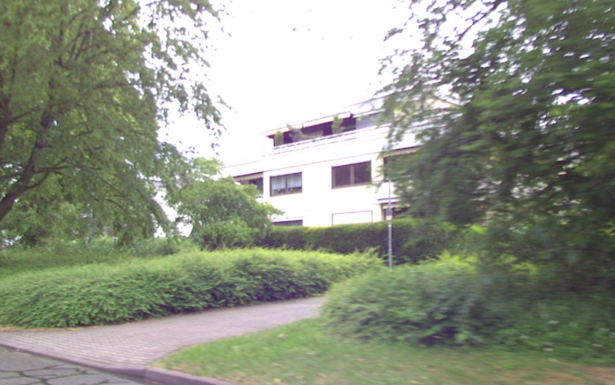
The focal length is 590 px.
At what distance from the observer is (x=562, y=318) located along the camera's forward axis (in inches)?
278

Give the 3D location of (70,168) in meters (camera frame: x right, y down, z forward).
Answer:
(-7.38, -0.72, 18.24)

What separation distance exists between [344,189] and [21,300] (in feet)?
76.3

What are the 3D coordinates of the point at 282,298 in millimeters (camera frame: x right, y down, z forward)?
(-698, 2884, 16368)

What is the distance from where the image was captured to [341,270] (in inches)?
730

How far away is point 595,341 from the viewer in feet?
22.0

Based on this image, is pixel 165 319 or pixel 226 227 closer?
pixel 165 319

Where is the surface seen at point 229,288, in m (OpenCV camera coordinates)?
(-2.00, 2.38, 14.93)

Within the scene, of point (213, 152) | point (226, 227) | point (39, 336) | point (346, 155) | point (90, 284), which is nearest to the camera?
point (39, 336)

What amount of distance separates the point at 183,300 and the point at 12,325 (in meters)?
3.70

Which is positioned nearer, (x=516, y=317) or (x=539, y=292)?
(x=516, y=317)

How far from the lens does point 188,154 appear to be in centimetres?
1834

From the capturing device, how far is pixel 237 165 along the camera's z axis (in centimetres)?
4041

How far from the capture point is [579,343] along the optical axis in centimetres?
667

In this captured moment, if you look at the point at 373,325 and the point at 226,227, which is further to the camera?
the point at 226,227

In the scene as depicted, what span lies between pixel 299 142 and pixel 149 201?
829 inches

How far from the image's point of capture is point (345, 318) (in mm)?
9521

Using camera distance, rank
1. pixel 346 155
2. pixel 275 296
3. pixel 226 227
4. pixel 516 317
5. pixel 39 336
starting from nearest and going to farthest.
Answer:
pixel 516 317
pixel 39 336
pixel 275 296
pixel 226 227
pixel 346 155

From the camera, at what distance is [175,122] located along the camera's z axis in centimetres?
1860

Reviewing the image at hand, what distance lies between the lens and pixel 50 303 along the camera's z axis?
12.2 m

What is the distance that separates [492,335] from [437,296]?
0.95 metres

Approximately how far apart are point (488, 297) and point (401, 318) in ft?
4.38

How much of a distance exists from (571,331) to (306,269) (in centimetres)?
1114
